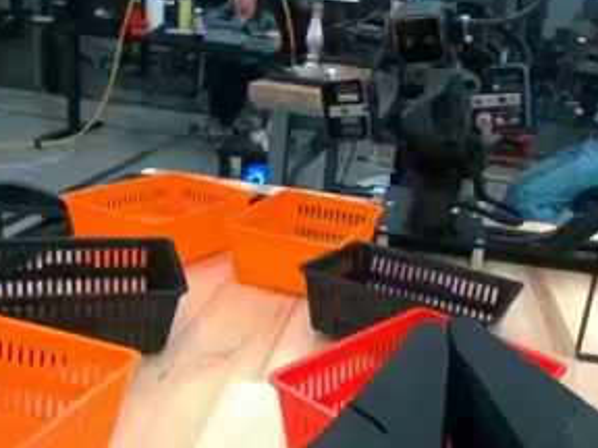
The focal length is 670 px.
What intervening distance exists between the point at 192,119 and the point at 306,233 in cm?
483.9

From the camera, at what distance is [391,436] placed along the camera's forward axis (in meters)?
0.066

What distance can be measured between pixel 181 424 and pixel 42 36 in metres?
5.253

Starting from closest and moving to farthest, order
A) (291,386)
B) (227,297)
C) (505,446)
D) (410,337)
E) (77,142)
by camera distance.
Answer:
(505,446) < (410,337) < (291,386) < (227,297) < (77,142)

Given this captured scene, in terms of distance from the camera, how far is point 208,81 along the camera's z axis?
193.93 inches

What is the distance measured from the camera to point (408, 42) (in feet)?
1.930

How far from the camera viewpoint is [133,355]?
37.9 centimetres

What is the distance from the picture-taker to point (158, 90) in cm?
538.6

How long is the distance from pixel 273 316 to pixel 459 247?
27.3 cm

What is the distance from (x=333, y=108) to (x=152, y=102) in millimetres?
5026

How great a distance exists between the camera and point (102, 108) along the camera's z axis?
5.454 metres

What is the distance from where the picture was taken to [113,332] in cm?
48.3

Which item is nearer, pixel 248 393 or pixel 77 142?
pixel 248 393

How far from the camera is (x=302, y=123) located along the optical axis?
2356 millimetres

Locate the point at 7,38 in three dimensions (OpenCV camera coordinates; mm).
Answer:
(-2078, -1337, 5126)

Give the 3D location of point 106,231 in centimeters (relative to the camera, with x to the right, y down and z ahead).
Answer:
(-16.9, 0.7, 62.5)

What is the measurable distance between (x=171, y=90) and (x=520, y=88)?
5.019 metres

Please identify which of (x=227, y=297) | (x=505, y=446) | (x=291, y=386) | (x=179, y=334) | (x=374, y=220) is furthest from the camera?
(x=374, y=220)

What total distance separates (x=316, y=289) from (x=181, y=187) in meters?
0.293

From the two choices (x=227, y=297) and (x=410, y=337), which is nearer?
(x=410, y=337)

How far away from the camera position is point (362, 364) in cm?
42.5

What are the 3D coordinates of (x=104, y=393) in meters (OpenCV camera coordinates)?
(-0.098, 0.087, 0.356)

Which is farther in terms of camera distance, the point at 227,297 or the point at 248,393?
the point at 227,297
